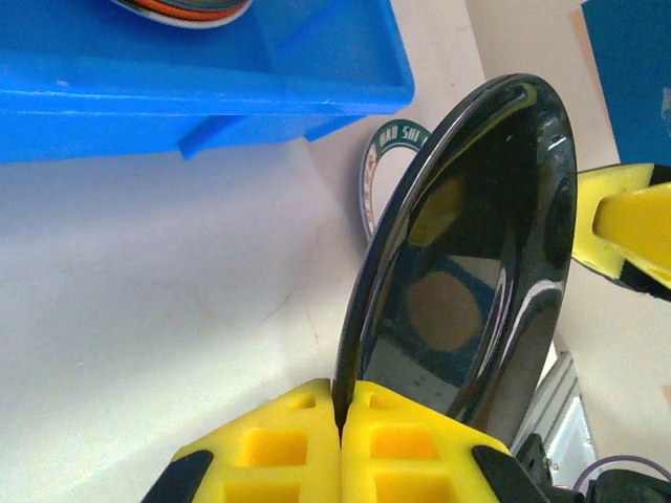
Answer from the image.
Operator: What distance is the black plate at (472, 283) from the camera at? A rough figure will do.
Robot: 160 millimeters
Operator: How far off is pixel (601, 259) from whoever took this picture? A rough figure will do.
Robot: 200 millimeters
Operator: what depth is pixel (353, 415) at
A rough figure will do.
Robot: 74 millimeters
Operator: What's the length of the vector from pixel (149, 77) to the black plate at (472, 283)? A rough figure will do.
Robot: 132 millimeters
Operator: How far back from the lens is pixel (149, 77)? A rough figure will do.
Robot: 121 millimeters
